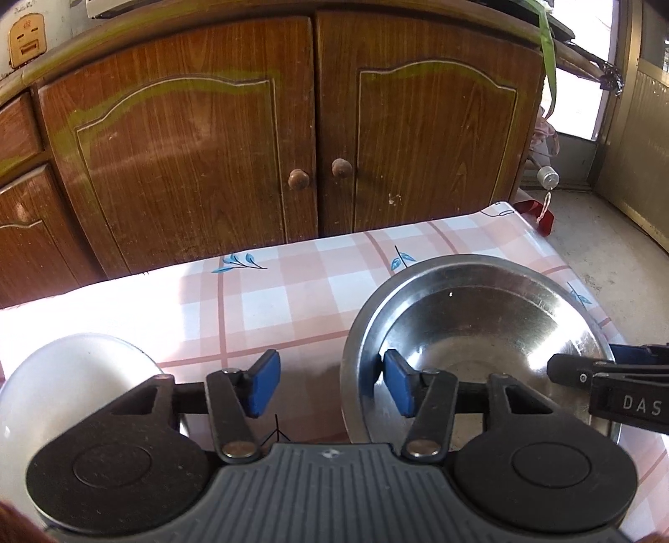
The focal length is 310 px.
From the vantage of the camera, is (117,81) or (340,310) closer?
(340,310)

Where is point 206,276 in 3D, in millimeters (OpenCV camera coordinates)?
(-103, -7, 240)

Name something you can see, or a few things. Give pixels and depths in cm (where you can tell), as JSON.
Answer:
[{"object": "brown wooden cabinet", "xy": [293, 125], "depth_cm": 34.6}, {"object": "wide steel bowl", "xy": [481, 318], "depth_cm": 18.5}, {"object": "table", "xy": [293, 293], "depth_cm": 23.0}, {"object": "white bowl", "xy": [63, 376]}]

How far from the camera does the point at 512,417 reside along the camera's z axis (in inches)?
2.55

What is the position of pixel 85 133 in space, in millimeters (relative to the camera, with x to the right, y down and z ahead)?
(-314, -193, 266)

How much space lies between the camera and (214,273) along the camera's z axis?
9.57 inches

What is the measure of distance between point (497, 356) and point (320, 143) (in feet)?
1.075

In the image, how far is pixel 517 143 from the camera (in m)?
0.425

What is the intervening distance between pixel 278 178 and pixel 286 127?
0.072m

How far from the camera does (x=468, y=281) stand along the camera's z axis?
0.184m

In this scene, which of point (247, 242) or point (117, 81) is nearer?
point (117, 81)

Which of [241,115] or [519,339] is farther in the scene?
[241,115]

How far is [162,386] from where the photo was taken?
0.271 ft

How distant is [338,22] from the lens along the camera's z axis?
10.34 inches

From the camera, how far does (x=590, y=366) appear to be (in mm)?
115

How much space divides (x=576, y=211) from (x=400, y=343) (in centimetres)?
162.1

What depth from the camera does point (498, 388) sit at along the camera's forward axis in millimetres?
81

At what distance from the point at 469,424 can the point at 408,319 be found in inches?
2.88
